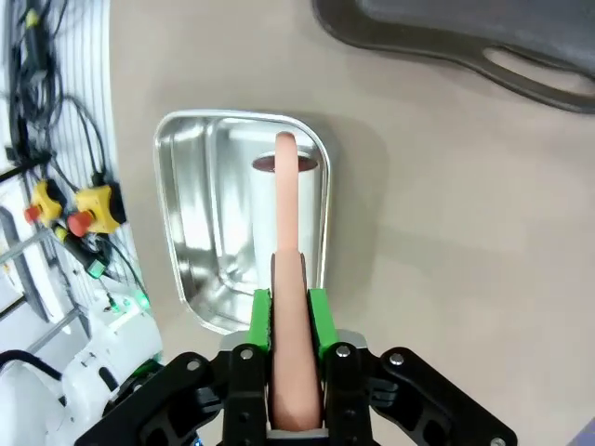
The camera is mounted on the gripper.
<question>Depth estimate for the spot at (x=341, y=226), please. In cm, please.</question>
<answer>Depth: 25.7 centimeters.</answer>
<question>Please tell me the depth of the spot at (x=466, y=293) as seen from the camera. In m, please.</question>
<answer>I'd estimate 0.242 meters.</answer>
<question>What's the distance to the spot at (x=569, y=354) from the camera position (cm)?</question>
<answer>22.5 centimeters or so.</answer>
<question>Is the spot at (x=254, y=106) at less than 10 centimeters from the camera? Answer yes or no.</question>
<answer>no</answer>
